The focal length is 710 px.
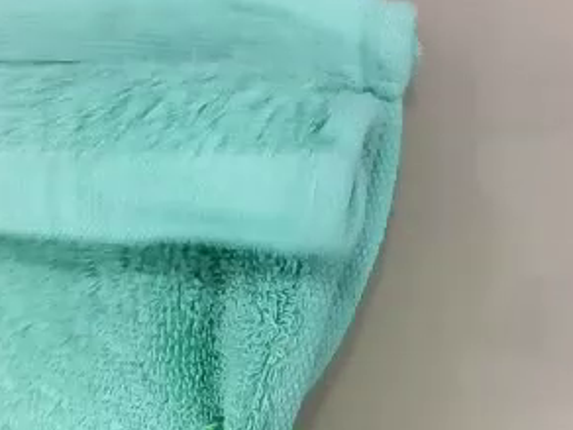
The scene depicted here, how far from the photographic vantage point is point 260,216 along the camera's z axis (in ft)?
0.424

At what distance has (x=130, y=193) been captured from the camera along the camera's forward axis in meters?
0.131

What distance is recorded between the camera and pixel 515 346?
6.46 inches

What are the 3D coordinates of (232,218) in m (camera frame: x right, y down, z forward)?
(-0.010, 0.001, 0.130)

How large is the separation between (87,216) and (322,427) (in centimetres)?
8.1

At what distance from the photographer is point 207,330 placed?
5.52 inches

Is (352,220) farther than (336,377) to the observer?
No

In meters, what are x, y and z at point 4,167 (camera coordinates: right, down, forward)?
(-0.056, -0.010, 0.134)

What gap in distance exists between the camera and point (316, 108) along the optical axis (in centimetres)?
13.0

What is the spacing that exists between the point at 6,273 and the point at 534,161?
11.7 cm

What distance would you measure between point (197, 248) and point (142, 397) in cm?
3.5

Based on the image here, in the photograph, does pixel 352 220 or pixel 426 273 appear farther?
pixel 426 273

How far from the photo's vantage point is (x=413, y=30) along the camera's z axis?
13.9cm

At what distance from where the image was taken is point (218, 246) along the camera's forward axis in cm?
13.6

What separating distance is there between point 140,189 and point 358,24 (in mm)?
53

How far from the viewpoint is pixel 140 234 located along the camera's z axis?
0.445 feet

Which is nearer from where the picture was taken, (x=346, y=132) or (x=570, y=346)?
(x=346, y=132)

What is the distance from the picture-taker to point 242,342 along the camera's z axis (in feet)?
0.451

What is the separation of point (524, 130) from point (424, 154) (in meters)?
0.023

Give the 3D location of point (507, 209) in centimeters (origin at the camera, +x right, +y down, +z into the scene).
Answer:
(5.0, -0.2, 15.5)

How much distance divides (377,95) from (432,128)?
0.067 ft
